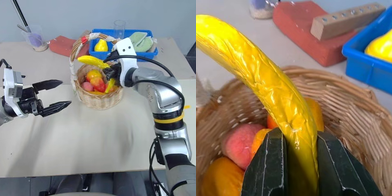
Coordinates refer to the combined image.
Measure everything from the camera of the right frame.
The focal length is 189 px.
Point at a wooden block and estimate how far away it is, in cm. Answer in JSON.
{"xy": [347, 19], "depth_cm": 39.2}
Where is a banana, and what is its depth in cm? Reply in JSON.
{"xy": [271, 91], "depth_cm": 8.8}
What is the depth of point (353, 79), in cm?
35.9
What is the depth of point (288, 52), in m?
0.42
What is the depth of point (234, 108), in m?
0.22
